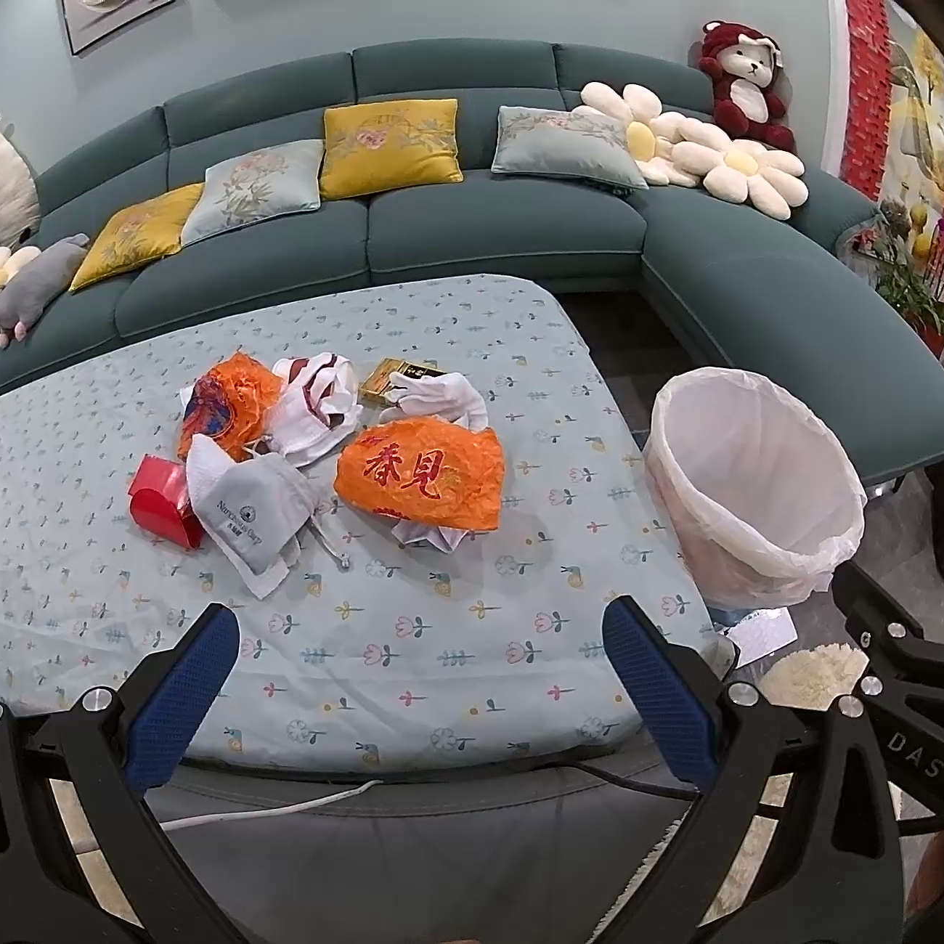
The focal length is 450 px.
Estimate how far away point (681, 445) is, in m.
0.447
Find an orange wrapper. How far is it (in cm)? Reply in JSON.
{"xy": [425, 470], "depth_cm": 31.2}
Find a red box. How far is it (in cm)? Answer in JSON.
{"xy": [159, 493], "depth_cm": 34.5}
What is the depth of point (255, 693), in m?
0.271
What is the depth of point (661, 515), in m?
0.322
